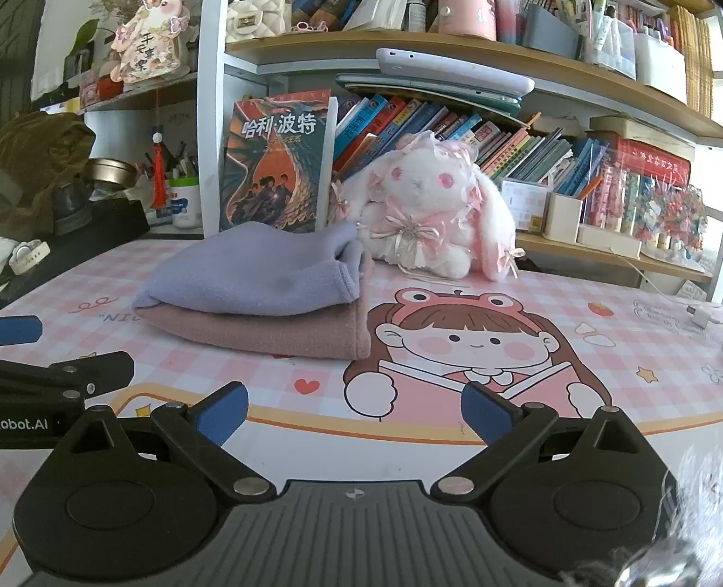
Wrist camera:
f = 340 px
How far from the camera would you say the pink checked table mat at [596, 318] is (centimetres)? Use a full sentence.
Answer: The pink checked table mat at [596, 318] has a depth from the camera of 33.0 cm.
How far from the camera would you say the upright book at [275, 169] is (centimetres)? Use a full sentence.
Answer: The upright book at [275, 169] has a depth from the camera of 44.5 cm.
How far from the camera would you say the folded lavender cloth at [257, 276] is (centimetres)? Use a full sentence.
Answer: The folded lavender cloth at [257, 276] has a depth from the camera of 25.6 cm.
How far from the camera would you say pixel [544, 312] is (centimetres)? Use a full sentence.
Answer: Pixel [544, 312] has a depth from the camera of 33.7 cm.
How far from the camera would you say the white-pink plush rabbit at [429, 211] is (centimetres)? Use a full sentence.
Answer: The white-pink plush rabbit at [429, 211] has a depth from the camera of 39.3 cm.
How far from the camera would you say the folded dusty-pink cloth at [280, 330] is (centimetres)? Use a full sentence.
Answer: The folded dusty-pink cloth at [280, 330] has a depth from the camera of 23.7 cm.
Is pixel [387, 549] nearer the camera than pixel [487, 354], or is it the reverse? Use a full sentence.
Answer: Between pixel [387, 549] and pixel [487, 354], the one closer to the camera is pixel [387, 549].
